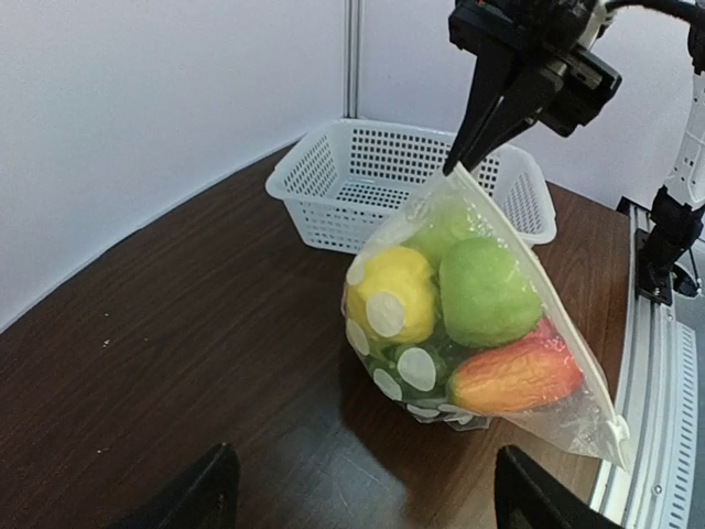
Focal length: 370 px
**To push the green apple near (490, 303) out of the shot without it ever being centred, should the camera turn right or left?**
Left.

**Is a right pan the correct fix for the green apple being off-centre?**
Yes.

